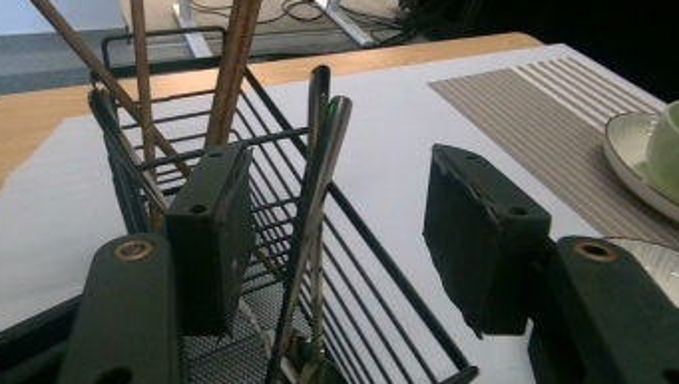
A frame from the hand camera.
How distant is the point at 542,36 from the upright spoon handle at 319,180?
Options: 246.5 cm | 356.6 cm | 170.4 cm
170.4 cm
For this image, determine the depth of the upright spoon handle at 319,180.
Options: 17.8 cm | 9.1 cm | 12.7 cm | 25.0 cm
17.8 cm
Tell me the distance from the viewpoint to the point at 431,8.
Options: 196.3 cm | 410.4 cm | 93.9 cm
196.3 cm
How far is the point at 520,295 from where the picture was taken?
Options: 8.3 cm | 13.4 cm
8.3 cm
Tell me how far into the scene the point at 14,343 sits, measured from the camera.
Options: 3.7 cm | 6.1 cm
6.1 cm
